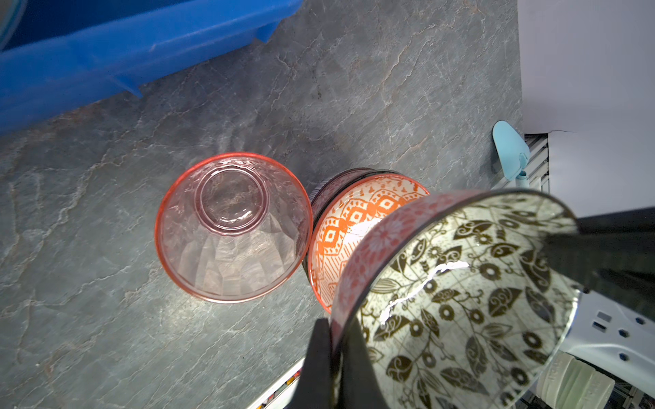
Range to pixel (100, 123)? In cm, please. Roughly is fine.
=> About 16 centimeters from the camera.
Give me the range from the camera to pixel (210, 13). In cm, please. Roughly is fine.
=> It's 10 centimeters away.
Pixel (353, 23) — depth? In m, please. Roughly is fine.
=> Its depth is about 0.23 meters.
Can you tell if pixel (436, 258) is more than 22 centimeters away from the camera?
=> no
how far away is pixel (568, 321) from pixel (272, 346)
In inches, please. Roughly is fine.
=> Around 10 inches.
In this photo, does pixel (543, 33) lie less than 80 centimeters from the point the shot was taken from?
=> yes
